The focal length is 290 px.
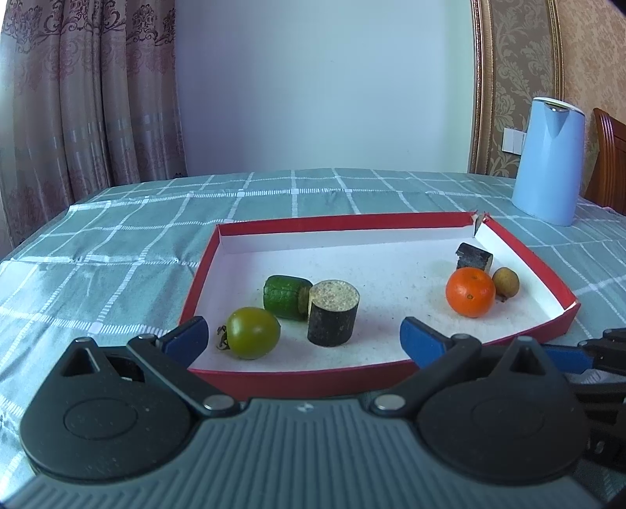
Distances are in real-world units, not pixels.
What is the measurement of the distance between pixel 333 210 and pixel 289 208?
6.4cm

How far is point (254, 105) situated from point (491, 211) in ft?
3.22

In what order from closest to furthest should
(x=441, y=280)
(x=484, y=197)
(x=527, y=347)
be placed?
1. (x=527, y=347)
2. (x=441, y=280)
3. (x=484, y=197)

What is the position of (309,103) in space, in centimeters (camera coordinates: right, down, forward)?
(1.7, -56.0, 103.8)

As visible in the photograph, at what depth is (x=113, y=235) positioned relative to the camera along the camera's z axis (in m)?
0.36

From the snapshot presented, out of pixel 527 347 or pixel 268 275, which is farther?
pixel 268 275

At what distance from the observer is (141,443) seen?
0.137 ft

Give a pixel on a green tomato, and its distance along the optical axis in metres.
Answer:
(253, 332), 0.173 metres

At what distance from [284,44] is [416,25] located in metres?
0.52

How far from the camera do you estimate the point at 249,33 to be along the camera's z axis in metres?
0.93

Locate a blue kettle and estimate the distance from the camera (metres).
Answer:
(548, 161), 0.374 metres

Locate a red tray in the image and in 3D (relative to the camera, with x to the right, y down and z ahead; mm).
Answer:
[297,382], at (-4, 71, 143)

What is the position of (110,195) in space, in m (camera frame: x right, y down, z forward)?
(-0.434, -0.116, 0.538)

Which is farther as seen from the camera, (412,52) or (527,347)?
(412,52)

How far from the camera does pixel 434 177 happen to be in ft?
1.96

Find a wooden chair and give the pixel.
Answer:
(610,157)

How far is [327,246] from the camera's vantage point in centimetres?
31.4

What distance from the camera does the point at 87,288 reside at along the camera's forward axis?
245 mm

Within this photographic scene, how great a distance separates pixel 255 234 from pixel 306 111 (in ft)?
3.00

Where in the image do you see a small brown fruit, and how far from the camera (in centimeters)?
(506, 281), 22.0 centimeters

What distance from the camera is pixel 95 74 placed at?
0.65 m

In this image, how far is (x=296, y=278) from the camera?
0.711ft

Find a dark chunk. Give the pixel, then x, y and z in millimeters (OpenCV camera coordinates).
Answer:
(474, 255), at (158, 7, 239)
